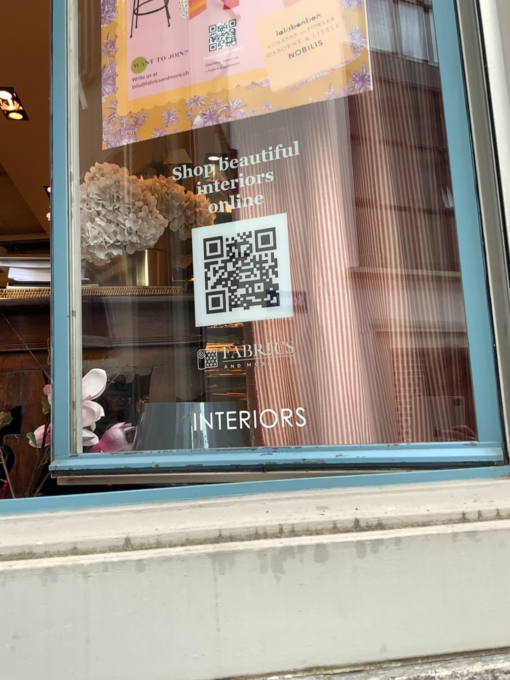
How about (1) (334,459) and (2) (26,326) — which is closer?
(1) (334,459)

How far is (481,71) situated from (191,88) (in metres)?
0.59

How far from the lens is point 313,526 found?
70cm

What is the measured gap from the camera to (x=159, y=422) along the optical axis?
1.19 meters

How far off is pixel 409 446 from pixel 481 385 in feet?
0.50

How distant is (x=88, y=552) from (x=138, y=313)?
91cm

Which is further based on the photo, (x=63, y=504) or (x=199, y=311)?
(x=199, y=311)

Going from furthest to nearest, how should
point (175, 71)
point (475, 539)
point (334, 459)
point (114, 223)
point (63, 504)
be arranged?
point (114, 223)
point (175, 71)
point (334, 459)
point (63, 504)
point (475, 539)

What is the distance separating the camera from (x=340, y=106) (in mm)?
1288

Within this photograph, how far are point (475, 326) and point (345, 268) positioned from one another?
32 cm

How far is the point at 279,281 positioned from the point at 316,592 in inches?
23.4

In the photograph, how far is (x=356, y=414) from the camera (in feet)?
3.76

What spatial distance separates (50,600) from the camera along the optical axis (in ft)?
2.05

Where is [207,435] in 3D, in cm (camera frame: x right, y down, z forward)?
(-10, 21, 118)

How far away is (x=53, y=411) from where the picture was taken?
47.0 inches

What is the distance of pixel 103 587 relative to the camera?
0.63m

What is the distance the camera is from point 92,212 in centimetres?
144

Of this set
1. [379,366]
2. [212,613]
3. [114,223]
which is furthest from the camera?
[114,223]

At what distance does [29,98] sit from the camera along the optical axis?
357 cm

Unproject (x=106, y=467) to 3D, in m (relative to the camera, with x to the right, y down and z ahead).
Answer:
(-0.30, 0.27, 1.14)

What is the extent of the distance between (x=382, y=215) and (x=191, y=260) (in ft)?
1.37

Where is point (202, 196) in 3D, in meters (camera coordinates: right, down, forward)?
(-0.11, -0.29, 1.22)

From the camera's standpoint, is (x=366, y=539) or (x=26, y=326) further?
(x=26, y=326)
